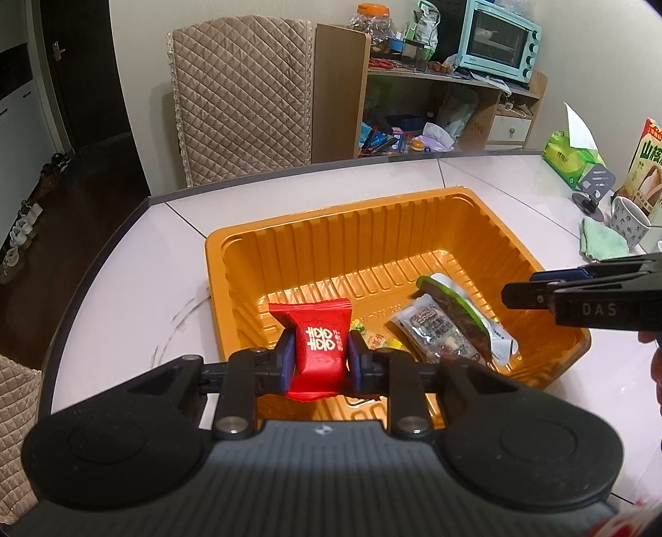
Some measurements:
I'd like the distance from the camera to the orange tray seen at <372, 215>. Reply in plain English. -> Around 27.9 cm.
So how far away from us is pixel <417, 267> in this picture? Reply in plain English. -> It's about 31.5 cm away.
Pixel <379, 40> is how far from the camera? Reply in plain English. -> The depth is 82.2 cm.
